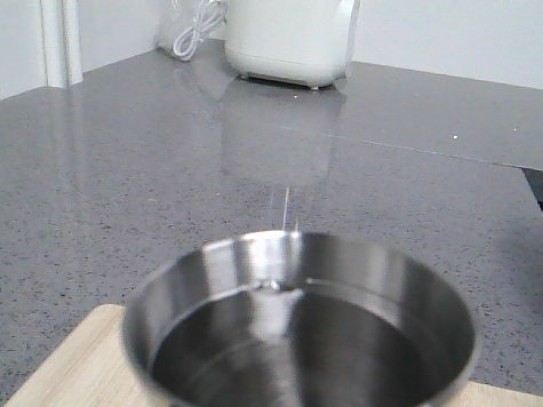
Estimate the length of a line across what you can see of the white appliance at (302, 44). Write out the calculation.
True size ≈ 20.9 cm
Edges: (225, 44), (352, 44)
Apparent size = 352 − 225 = 127 px
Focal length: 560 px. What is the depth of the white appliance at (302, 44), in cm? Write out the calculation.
Distance = focal length × true size / apparent size = 560 × 20.9 / 127 = 92.2 cm
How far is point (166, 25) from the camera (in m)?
1.04
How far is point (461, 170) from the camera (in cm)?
66.1
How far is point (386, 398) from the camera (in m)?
0.12
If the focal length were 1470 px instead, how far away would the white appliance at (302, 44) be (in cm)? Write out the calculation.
Distance = focal length × true size / apparent size = 1470 × 20.9 / 127 = 241.9 cm
